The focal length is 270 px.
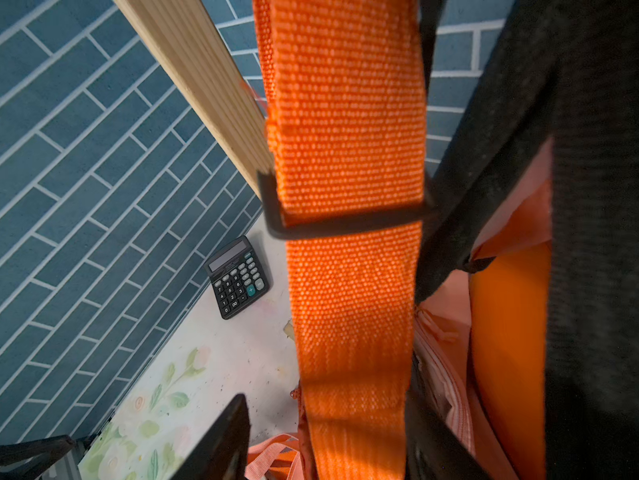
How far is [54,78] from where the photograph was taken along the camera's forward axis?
398mm

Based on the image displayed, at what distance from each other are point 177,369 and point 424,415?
602mm

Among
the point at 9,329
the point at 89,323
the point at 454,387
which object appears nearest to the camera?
the point at 454,387

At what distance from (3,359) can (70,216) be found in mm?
244

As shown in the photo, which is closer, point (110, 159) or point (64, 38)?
point (64, 38)

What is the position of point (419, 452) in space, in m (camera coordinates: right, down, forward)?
(0.028, 0.055, 0.073)

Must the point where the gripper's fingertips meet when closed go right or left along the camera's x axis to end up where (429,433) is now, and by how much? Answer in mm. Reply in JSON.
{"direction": "right", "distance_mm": 29}

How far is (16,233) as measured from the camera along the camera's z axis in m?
0.41

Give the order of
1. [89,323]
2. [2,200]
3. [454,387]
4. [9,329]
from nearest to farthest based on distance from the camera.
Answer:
[454,387] → [2,200] → [9,329] → [89,323]

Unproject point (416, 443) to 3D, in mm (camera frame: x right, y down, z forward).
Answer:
(28, 54, 75)

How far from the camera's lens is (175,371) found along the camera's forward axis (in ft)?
1.78

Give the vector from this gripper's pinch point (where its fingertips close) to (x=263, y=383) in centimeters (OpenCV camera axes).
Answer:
(-9.7, 18.1, 36.9)

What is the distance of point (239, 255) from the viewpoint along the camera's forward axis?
59.9 cm

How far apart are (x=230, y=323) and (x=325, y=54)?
1.848 ft

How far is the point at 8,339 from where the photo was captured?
0.44 m

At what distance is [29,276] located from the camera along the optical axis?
0.44m

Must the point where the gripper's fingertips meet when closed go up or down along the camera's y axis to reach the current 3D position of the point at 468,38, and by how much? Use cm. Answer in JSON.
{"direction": "up", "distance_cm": 24.6}

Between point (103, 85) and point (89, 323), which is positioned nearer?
point (103, 85)

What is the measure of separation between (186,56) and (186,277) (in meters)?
0.55

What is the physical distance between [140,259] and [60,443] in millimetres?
402

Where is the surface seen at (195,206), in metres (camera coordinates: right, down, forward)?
(-0.282, -0.069, 0.612)

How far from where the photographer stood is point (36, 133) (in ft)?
1.31

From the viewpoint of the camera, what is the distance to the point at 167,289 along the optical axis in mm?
618

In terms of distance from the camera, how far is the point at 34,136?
39.9 centimetres

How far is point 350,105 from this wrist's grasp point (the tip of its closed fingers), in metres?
0.09

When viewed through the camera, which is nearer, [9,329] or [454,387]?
[454,387]

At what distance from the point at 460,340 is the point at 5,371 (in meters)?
0.71
